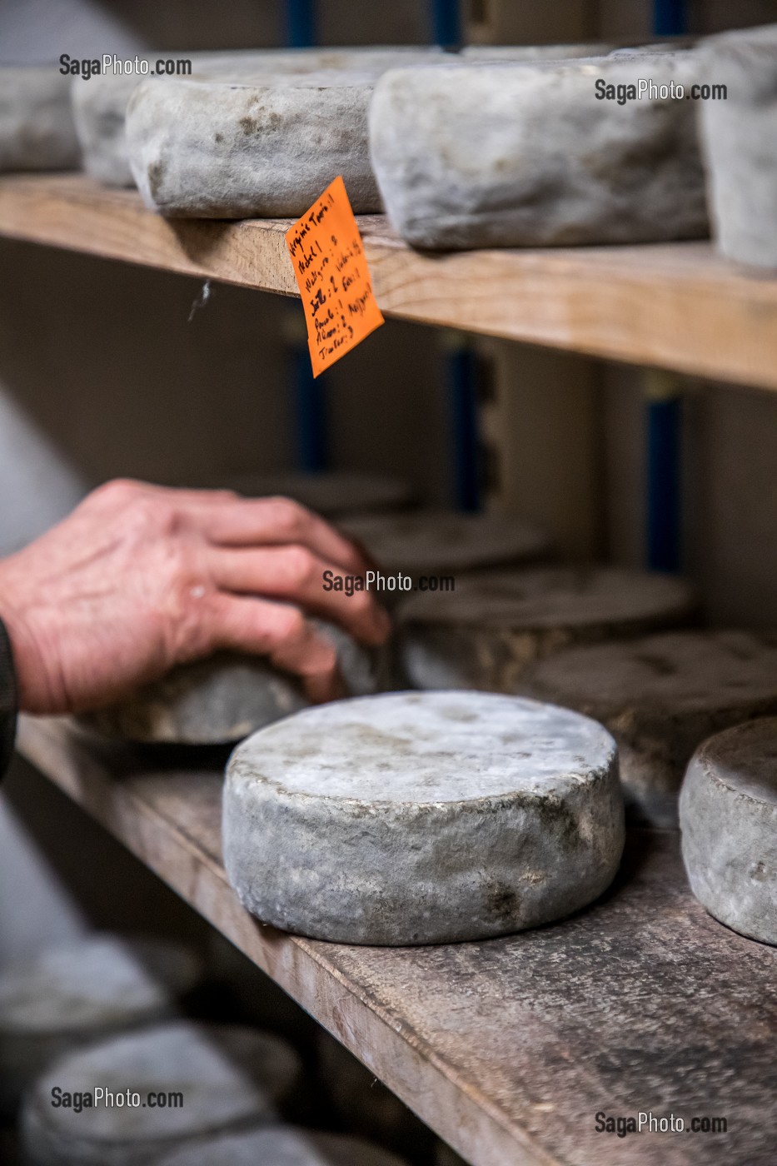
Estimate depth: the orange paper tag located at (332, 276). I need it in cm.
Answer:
90.3 centimetres.
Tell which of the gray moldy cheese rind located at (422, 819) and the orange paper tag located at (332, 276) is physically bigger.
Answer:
The gray moldy cheese rind.
